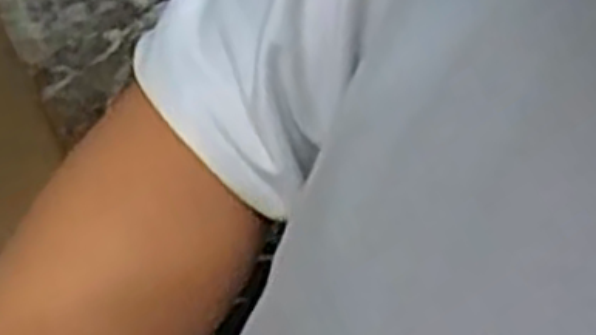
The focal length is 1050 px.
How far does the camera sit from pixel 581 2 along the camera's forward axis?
0.228 metres

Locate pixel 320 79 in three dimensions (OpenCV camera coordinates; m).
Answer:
(0.007, -0.027, 0.326)

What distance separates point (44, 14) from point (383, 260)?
16.57 inches

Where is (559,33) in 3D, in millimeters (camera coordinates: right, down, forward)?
(55, -29, 232)

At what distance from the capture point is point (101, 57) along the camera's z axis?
67.2cm

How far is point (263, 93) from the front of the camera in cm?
33.2

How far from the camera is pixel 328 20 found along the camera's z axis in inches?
12.43

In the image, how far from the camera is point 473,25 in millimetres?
252

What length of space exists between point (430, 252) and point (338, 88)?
8.9 centimetres

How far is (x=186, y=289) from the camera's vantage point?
344 millimetres

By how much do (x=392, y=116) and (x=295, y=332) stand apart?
6.9 centimetres

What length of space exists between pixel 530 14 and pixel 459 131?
0.100 feet

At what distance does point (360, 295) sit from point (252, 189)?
0.100 meters

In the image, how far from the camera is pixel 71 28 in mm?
636

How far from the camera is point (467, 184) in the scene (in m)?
0.243

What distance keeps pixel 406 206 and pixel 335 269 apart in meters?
0.030

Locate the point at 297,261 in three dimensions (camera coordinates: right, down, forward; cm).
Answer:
(0.0, 2.6, 29.1)

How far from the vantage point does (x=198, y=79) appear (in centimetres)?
35.0
